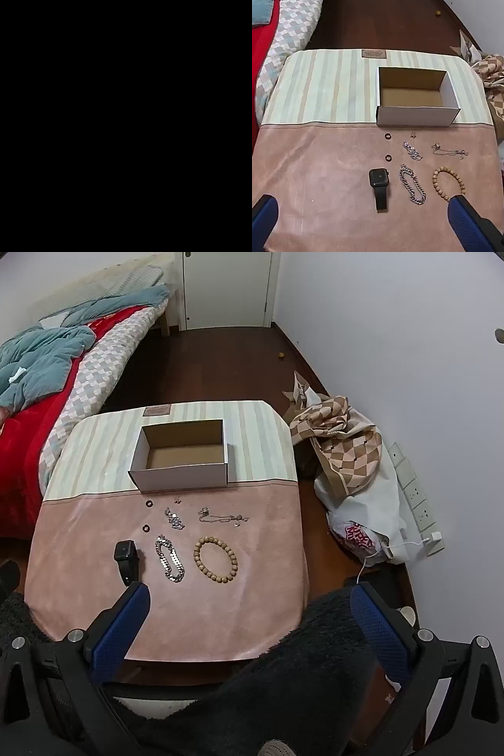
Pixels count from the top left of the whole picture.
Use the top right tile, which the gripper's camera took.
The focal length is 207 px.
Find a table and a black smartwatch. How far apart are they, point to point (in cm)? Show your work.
Table: pixel (306, 82), depth ≈ 54.2 cm
Black smartwatch: pixel (379, 181), depth ≈ 35.8 cm
Gap across the image ≈ 29.0 cm
Depth gap = 54.2 − 35.8 = 18.4 cm
Distance = √(gap across the image² + depth gap²) = √(29.0² + 18.4²) = 34.3 cm
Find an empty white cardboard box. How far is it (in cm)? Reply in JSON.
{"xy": [447, 111], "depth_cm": 41.8}
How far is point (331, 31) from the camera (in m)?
1.428
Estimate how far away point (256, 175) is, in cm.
40.9
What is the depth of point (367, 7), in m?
1.634
